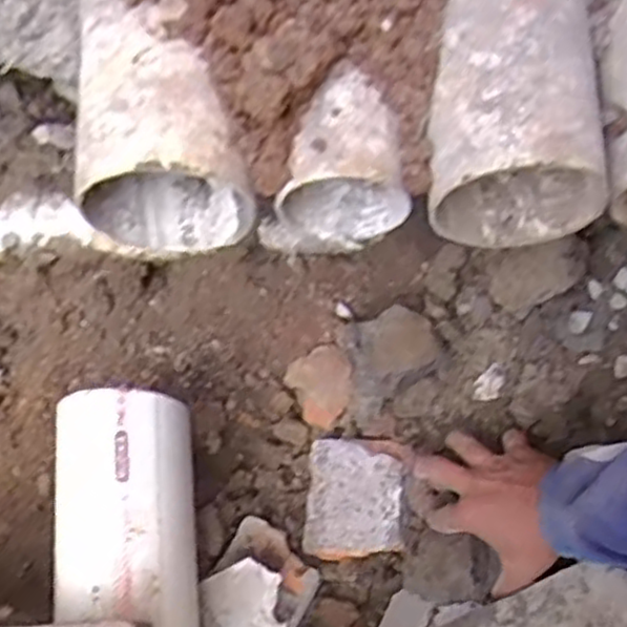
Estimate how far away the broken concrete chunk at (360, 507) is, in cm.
77.5
